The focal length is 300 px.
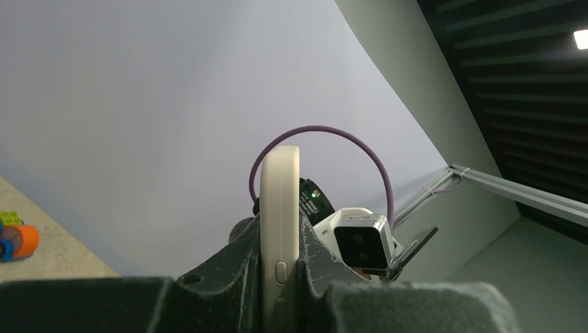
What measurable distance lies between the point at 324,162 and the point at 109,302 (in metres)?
0.83

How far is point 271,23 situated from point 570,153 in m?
2.43

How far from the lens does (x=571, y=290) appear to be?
90.44 inches

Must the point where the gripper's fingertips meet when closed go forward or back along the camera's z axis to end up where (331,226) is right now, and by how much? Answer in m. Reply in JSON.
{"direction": "forward", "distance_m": 0.116}

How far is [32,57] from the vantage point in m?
0.67

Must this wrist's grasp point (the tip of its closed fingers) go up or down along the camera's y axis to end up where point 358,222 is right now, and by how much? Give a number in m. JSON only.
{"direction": "down", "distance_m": 0.021}

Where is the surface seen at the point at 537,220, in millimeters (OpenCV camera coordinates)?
(2307, 493, 2841)

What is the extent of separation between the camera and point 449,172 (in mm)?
904

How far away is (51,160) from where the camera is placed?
71.5 centimetres

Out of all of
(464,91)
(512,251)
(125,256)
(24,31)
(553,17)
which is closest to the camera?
(24,31)

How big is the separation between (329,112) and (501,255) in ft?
9.38

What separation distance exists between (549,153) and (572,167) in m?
0.17

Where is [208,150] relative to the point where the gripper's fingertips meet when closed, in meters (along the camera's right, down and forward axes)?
(-0.231, -0.073, 0.640)

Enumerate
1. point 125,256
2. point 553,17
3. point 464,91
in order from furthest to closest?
point 464,91, point 553,17, point 125,256

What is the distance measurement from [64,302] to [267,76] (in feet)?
2.64

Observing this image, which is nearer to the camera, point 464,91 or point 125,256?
point 125,256

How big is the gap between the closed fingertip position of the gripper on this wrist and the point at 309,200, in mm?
162

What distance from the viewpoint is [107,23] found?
0.69 metres

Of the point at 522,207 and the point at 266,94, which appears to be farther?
the point at 522,207

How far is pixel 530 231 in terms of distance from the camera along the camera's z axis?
283.2 centimetres

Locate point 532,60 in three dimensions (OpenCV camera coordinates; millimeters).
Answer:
(1486, -689, 1873)

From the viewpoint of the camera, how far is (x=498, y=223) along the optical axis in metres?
2.90

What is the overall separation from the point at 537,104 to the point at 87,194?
102.63 inches

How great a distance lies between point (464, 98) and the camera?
2.48 m

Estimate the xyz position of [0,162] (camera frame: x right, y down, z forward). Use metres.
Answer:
(-0.700, -0.015, 0.693)

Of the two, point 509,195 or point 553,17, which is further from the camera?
point 553,17

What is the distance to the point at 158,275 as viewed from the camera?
824 millimetres
